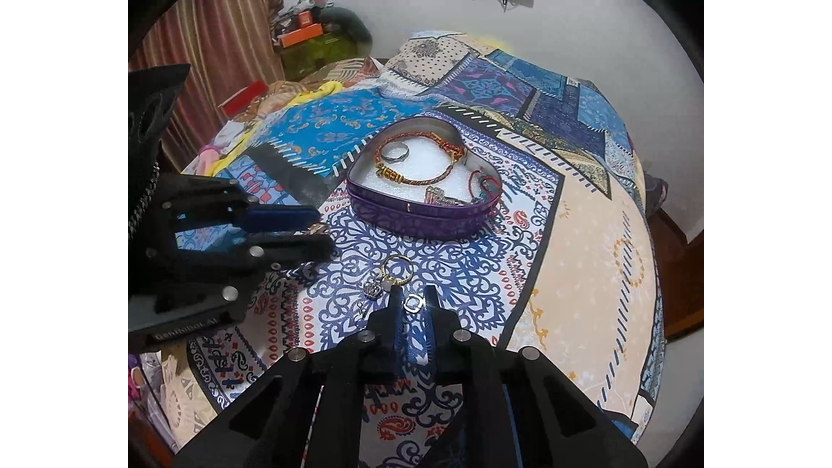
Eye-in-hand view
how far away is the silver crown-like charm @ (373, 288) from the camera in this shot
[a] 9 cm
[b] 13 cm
[b]
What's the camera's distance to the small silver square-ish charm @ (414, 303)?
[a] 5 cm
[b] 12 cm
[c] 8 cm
[b]
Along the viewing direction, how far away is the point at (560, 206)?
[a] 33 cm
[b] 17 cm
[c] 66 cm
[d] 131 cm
[b]
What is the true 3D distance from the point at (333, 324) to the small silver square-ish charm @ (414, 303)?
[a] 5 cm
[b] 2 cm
[a]
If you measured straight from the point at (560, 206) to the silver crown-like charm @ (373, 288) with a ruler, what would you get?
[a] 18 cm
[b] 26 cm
[a]
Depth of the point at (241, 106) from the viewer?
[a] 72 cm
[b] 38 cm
[a]
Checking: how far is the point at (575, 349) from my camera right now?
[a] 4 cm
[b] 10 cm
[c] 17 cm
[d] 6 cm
[b]
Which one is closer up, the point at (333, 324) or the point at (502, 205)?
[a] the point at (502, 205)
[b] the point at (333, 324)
[b]
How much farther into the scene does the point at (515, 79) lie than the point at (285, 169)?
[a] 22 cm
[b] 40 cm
[a]
